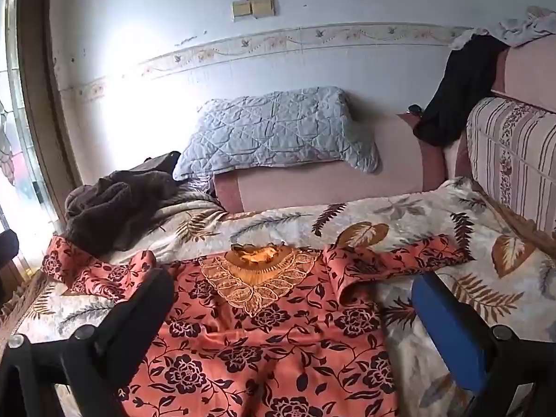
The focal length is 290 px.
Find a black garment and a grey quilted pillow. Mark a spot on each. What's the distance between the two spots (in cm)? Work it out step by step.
Black garment: pixel (468, 79), depth ≈ 78.6 cm
Grey quilted pillow: pixel (305, 125), depth ≈ 87.7 cm
Difference across the image ≈ 58.0 cm
Depth difference = 87.7 - 78.6 = 9.1 cm
Distance = √(difference across the image² + depth difference²) = √(58.0² + 9.1²) = 58.7 cm
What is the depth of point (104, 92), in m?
1.133
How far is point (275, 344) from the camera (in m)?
0.432
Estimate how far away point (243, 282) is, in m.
0.601
